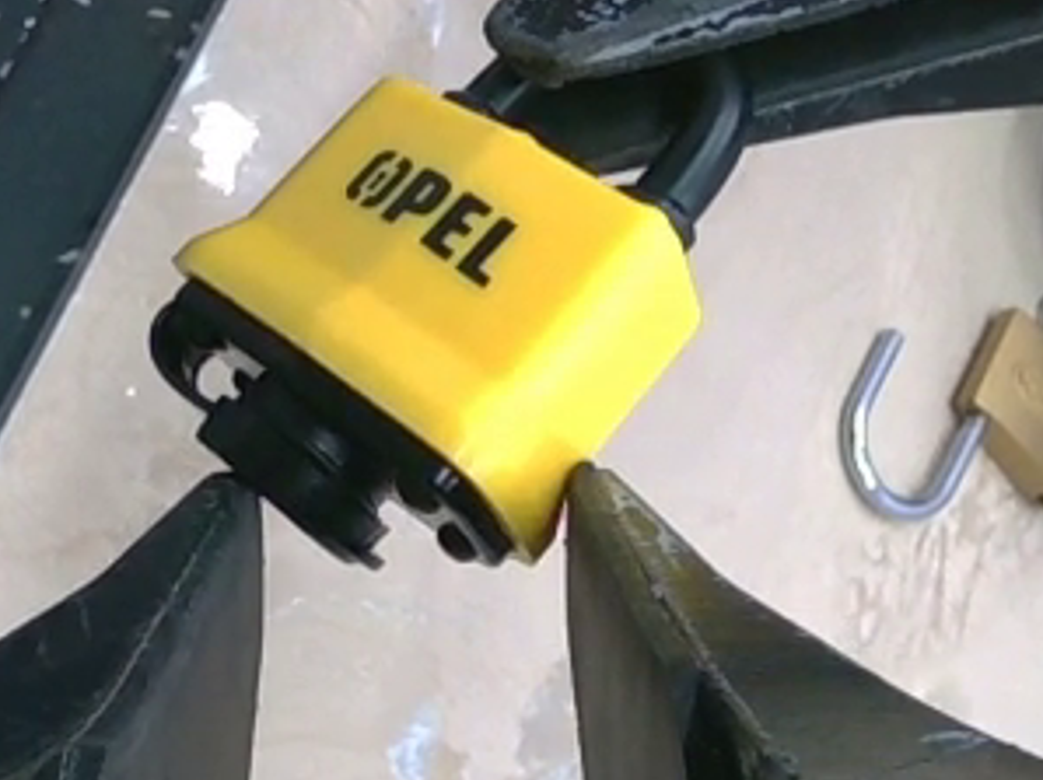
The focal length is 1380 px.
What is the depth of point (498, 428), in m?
0.128
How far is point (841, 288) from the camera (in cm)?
49.8
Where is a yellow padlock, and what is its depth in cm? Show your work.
Position in the image: (446, 309)
Endpoints: (159, 321), (698, 321)
Size in pixels = 698 − 159 = 539 px
Physical size ≈ 5.6 cm
Depth = focal length × physical size / size in pixels = 1380 × 5.6 / 539 = 14.3 cm
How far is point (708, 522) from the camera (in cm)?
44.7
